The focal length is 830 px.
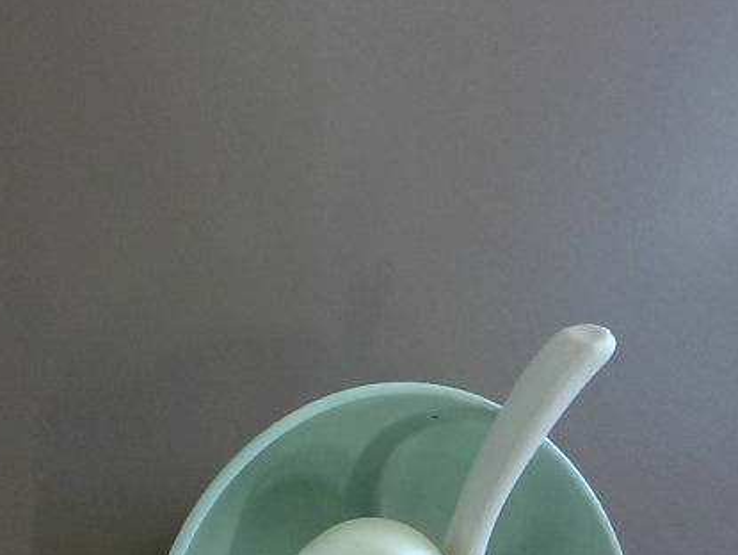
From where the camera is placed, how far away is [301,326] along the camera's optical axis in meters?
0.276

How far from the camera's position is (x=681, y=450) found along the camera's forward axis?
290mm

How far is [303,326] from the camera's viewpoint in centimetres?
27.6

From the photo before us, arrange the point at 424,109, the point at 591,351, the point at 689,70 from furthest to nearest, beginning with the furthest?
the point at 689,70 > the point at 424,109 > the point at 591,351

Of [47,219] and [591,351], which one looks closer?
[591,351]

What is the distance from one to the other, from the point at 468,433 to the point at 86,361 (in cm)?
12.2

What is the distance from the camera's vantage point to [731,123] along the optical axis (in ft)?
1.053

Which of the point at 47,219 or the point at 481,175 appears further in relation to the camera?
the point at 481,175

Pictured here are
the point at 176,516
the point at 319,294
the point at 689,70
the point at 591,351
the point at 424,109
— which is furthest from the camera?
the point at 689,70

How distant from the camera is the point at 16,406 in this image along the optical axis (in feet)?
0.834

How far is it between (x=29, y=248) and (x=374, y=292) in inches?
4.44

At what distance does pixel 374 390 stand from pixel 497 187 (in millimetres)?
109

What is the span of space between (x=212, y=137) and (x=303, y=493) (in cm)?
12.5

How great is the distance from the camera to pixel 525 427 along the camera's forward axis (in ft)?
0.665

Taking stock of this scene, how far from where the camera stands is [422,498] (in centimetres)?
23.4

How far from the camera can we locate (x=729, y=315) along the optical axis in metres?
0.304

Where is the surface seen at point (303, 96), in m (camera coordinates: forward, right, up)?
(0.292, -0.023, 0.064)

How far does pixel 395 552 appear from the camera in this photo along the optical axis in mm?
186

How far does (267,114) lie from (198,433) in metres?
0.111

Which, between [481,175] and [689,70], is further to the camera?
[689,70]

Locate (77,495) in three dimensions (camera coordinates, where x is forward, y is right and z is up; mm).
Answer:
(251, -88, -66)

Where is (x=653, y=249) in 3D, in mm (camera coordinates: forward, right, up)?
(304, 105, 10)

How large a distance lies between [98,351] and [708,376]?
21.1 cm
